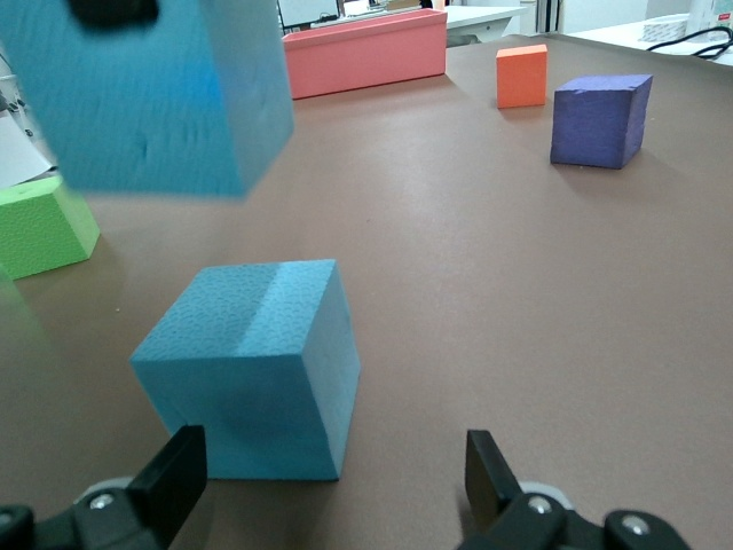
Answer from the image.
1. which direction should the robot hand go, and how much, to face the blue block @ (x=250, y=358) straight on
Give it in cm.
2.6 to the left and 3.8 up
